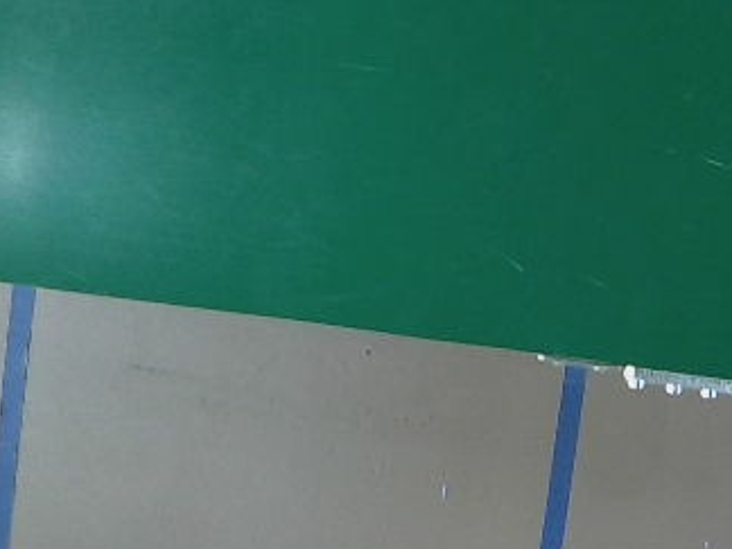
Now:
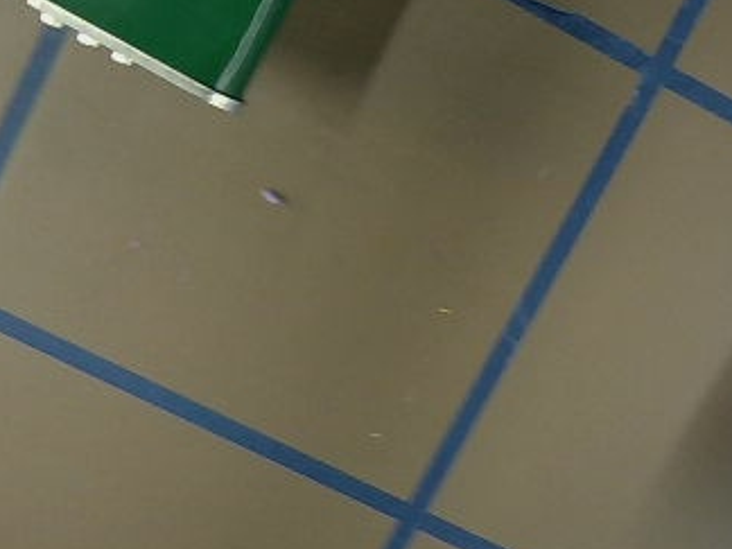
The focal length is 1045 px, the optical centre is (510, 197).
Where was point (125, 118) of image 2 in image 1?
[660, 432]
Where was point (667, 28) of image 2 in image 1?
out of view
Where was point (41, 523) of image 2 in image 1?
out of view
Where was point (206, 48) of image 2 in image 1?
out of view
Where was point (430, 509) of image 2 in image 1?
out of view
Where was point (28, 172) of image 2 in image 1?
[588, 516]
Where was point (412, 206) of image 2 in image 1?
out of view
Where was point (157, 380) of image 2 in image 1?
out of view
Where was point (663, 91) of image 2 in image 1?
out of view
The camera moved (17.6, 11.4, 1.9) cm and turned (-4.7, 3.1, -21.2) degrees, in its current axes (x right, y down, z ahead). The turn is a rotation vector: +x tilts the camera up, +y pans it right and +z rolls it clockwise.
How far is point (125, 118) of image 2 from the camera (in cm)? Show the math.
In image 1: (660, 432)
Lens distortion: small
Without the rotation = (660, 432) rotated by (4.7, -3.1, 21.2) degrees = (524, 372)
Disparity in x = 524 - 125 = 399 px
Pixels from centre = 524 - 510 = 14 px
Depth = (focal length × move right - pixels from centre × move ahead) / disparity = (1045 × 17.6 - 14 × 1.9) / 399 = (18392 - 26.6) / 399 = 18365.4 / 399 = 46.0 cm
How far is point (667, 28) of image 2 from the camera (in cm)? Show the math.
In image 1: out of view, so can't triangulate
Depth ≈ 46.5 cm
